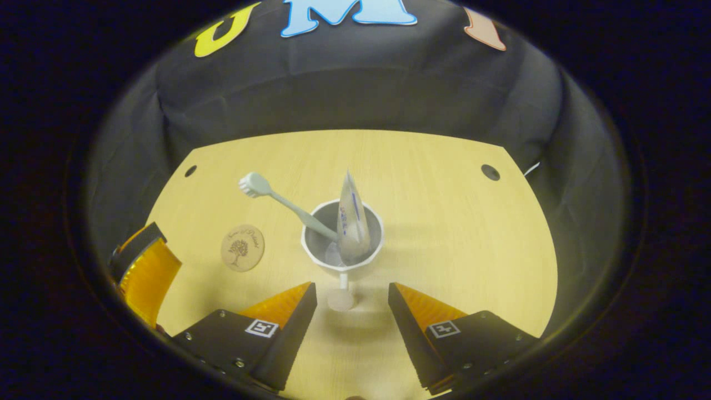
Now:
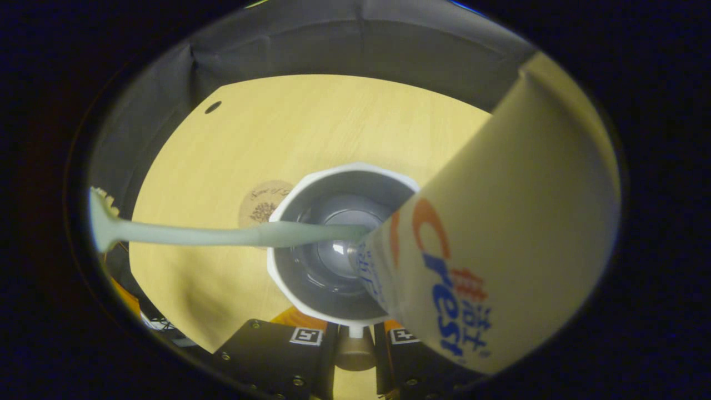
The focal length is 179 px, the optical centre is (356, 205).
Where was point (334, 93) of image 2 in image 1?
[279, 151]
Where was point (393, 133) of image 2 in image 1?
[322, 175]
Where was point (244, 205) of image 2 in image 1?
[224, 244]
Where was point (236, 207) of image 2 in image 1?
[219, 246]
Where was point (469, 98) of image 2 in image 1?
[394, 124]
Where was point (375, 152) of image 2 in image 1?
[309, 192]
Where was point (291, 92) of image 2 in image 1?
[249, 155]
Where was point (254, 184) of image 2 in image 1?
[229, 229]
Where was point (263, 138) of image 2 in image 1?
[232, 194]
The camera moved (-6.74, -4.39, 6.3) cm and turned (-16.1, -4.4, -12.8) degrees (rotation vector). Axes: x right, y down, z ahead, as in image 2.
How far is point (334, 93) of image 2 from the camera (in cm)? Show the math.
In image 1: (279, 151)
Lens distortion: too large to triangulate
Depth ≈ 26.8 cm
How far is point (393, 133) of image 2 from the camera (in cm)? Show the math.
In image 1: (322, 175)
Lens distortion: too large to triangulate
Depth ≈ 23.3 cm
